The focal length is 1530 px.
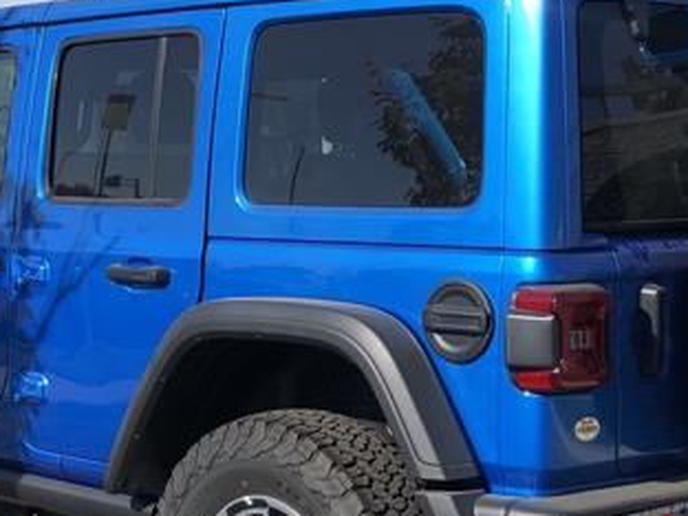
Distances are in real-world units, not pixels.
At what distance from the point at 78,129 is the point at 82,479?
1.06 metres

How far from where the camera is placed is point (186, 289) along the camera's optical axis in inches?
162

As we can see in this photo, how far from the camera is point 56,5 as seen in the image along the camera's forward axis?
15.6 feet

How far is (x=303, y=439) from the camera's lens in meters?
3.70

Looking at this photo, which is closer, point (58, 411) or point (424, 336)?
point (424, 336)

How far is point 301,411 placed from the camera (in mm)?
3887

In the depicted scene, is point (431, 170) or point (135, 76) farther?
point (135, 76)

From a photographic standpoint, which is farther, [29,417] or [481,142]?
[29,417]

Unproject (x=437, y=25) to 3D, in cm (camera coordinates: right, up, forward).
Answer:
(23, 56, 373)

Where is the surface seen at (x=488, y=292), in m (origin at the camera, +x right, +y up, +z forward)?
(0.32, -0.08, 3.46)

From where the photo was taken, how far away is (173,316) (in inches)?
163

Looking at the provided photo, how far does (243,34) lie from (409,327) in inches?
41.0

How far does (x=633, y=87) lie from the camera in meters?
3.70

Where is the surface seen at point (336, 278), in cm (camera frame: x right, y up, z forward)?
(-2, -5, 376)

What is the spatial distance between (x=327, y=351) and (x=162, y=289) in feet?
2.00

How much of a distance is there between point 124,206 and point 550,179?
56.0 inches

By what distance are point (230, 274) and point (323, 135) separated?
0.44 metres

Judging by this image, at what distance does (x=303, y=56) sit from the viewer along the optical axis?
13.3 feet

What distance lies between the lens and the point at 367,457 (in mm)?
3633

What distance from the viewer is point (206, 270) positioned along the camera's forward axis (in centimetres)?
407

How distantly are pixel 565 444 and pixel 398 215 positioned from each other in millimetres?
687
